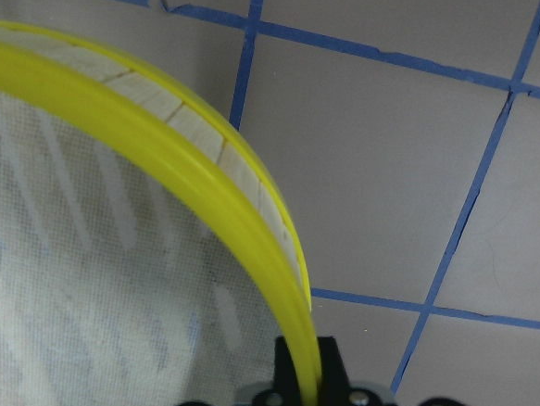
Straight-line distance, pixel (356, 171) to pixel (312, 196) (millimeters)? Roughly 46mm.
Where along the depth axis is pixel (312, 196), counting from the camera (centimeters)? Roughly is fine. Roughly 40cm.
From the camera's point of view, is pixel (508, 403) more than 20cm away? Yes.
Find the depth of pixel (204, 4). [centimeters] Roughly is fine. Roughly 34cm.
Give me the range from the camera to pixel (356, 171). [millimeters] Roughly 398mm.
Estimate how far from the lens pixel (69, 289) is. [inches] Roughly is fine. Roughly 6in.
